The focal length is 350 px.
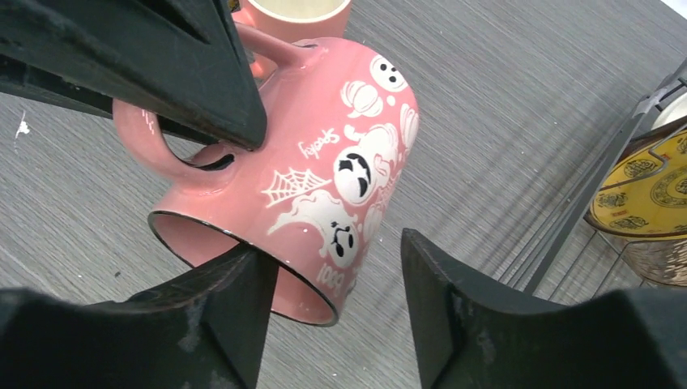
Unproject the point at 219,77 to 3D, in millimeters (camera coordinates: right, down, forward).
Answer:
(-37, -34, 101)

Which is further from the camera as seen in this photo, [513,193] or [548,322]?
[513,193]

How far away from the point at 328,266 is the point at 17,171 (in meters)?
0.289

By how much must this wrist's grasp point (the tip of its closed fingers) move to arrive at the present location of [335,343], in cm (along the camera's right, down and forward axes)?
(-0.5, 9.9, 12.4)

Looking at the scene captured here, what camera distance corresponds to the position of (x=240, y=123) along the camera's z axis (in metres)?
0.110

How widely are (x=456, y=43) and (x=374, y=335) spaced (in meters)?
0.306

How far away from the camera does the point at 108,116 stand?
0.351 ft

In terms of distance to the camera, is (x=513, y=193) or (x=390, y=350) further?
(x=513, y=193)

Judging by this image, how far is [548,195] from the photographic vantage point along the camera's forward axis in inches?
13.50

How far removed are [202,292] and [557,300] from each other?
13.17 inches

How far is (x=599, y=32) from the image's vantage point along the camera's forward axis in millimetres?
415

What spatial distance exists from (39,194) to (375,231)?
0.898 feet

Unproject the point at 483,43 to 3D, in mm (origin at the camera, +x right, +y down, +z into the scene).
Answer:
(150, -166, 380)

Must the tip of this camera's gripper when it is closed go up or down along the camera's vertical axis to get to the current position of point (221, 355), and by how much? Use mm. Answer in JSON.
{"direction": "down", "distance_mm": 21}

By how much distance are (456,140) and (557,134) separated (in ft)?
0.383

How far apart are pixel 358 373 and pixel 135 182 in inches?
9.14

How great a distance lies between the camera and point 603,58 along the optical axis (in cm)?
40.5

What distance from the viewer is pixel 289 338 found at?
269 millimetres

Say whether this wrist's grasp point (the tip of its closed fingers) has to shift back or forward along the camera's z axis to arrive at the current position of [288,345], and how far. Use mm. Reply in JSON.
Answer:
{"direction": "forward", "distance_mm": 118}

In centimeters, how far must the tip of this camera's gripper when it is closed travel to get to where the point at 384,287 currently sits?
15.8

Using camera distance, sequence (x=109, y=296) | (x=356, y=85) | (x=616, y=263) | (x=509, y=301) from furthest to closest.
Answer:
(x=616, y=263) > (x=109, y=296) > (x=356, y=85) > (x=509, y=301)

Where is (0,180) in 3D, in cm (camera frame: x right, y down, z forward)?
(-26.1, -1.2, 26.3)

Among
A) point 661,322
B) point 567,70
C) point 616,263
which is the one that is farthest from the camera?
point 567,70

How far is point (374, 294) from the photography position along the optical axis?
0.289 m

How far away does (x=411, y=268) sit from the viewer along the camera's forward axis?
0.409ft

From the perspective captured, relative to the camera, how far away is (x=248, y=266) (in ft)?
0.335
